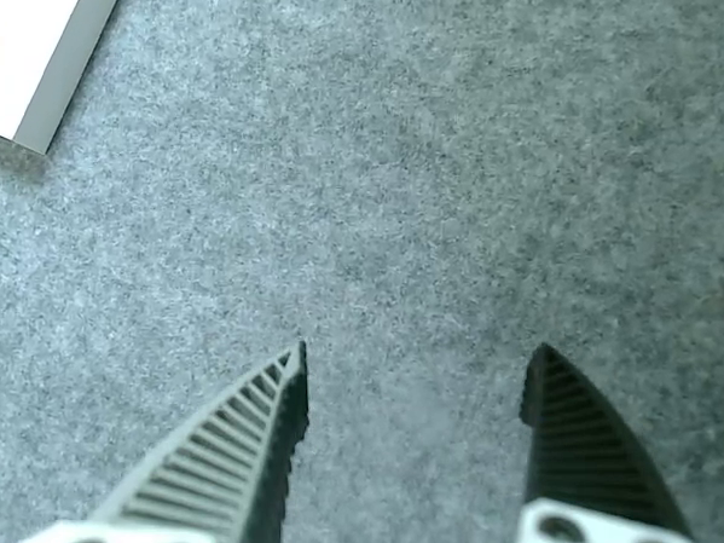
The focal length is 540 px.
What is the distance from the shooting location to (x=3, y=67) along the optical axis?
0.25 metres

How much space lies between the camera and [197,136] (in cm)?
25.0

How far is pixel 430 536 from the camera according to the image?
0.21 m

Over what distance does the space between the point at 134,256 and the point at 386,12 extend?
0.517 feet

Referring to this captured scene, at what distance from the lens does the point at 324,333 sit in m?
0.23

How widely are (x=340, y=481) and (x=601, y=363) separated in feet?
0.37

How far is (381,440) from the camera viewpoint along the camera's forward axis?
221 mm

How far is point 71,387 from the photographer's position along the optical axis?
0.24m

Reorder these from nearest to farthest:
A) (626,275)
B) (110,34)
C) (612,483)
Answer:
1. (612,483)
2. (626,275)
3. (110,34)

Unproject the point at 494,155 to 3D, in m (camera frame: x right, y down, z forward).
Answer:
(0.055, -0.048, 0.228)

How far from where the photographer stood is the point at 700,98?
0.720 ft

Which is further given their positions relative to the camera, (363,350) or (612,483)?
(363,350)

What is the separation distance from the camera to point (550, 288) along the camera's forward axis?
0.719 ft

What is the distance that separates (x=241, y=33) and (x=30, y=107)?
0.10m

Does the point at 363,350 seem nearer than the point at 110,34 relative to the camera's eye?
Yes

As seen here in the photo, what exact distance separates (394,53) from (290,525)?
0.670 feet

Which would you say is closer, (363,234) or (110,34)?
(363,234)

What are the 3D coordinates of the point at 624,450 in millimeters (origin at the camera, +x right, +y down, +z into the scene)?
(44, 30, 92)

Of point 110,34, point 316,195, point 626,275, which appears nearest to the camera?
point 626,275

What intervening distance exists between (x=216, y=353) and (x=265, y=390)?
0.13m

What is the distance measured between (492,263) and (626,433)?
0.13 m

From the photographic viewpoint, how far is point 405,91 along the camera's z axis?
0.24m

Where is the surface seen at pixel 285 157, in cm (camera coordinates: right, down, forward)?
(-3.4, -5.1, 24.3)
